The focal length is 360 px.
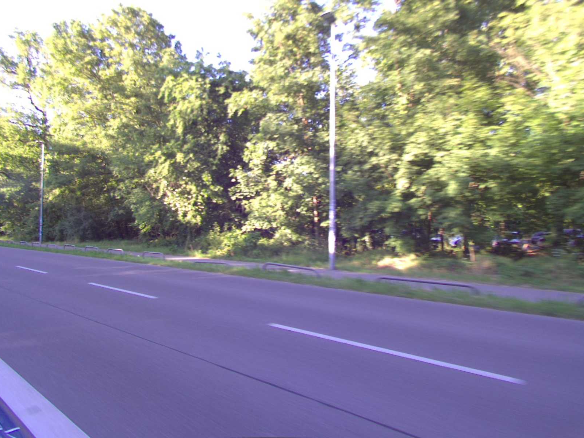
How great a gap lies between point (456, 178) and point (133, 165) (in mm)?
17032

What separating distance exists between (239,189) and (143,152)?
20.0ft

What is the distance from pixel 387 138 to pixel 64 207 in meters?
31.7

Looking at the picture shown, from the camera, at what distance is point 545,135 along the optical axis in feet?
33.1

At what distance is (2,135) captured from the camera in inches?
1449

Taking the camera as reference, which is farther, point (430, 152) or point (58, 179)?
point (58, 179)

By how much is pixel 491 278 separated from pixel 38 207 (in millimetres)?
35954

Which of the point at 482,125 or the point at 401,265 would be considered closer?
the point at 482,125

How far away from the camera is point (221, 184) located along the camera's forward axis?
20.4 m

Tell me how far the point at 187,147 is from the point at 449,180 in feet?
57.2

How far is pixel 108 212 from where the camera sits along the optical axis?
106 feet

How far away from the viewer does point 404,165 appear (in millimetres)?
13916

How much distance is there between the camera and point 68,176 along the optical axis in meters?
28.1

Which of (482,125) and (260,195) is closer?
(482,125)

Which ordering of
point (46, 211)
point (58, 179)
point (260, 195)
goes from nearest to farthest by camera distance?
point (260, 195) → point (58, 179) → point (46, 211)

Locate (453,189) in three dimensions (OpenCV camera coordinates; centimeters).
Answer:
(490, -87, 1138)

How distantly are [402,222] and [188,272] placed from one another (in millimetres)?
7351

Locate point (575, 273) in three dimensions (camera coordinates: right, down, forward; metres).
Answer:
(7.34, 1.38, 9.91)

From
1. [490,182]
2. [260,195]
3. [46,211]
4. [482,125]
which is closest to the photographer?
[482,125]

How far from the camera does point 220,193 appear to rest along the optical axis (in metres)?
20.0

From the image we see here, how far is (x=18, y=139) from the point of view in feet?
116

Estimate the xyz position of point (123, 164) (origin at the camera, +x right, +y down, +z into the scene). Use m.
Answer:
(-9.97, -3.13, 20.91)

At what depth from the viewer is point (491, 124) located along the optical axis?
11.3 metres
